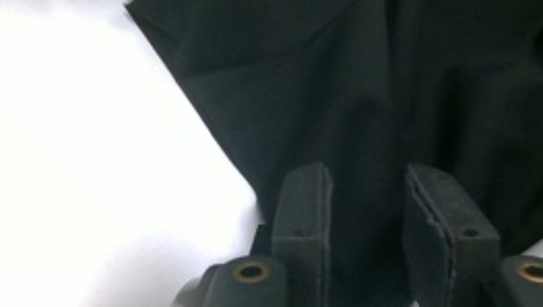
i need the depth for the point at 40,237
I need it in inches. approximately 5.4 in
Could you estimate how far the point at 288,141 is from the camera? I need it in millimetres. approximately 133 mm
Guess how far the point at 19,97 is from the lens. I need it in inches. approximately 6.6 in
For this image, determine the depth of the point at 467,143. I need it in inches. approximately 4.8 in
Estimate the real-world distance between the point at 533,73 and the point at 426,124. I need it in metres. approximately 0.042 m
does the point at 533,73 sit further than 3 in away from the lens yes
